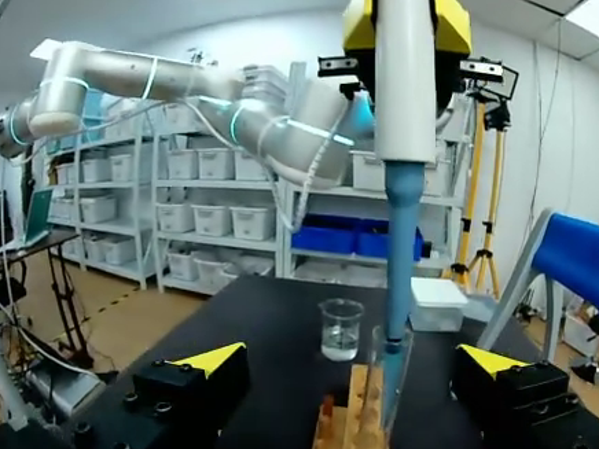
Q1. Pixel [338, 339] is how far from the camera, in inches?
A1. About 15.8 in.

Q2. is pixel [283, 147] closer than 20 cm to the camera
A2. no

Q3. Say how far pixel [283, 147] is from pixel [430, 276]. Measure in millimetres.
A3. Best guess: 1969 mm.

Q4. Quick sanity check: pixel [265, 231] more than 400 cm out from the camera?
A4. no

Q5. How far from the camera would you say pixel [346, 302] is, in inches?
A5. Close to 17.4 in.

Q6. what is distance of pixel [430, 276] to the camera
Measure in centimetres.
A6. Roughly 200.1 cm from the viewpoint.

